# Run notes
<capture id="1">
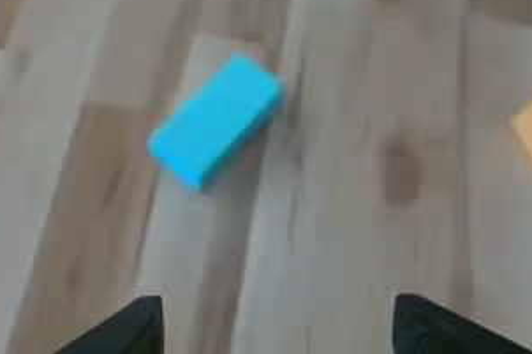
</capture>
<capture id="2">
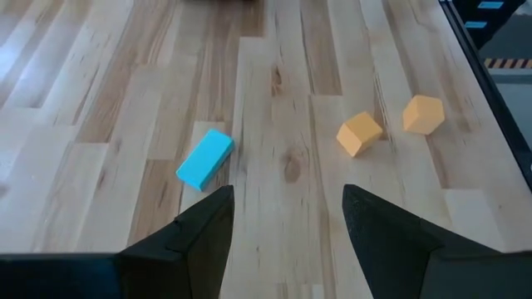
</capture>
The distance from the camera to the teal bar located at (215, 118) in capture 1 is 9.8 in.
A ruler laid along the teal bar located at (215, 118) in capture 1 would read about 2.5 in.
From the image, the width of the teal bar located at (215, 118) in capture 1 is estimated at 1.2 in.
